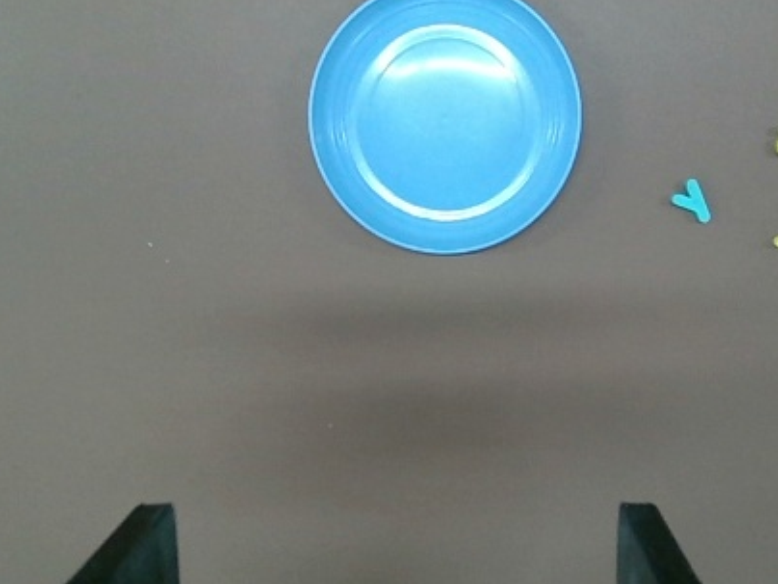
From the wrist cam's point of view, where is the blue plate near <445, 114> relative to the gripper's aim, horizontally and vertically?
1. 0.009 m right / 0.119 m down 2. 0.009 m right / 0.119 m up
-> 2
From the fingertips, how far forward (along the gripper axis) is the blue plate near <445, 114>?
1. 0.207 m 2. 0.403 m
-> 2
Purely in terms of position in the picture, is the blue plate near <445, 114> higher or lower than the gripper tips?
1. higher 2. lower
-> 1
